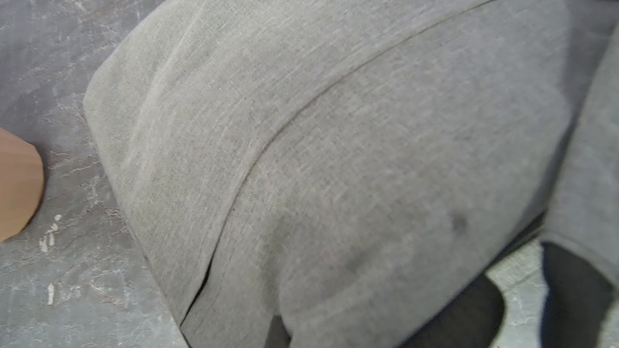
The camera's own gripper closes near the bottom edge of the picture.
- fingertips—the grey fabric near x=332, y=110 distance? Tell me briefly.
- Something like 8.1 cm.
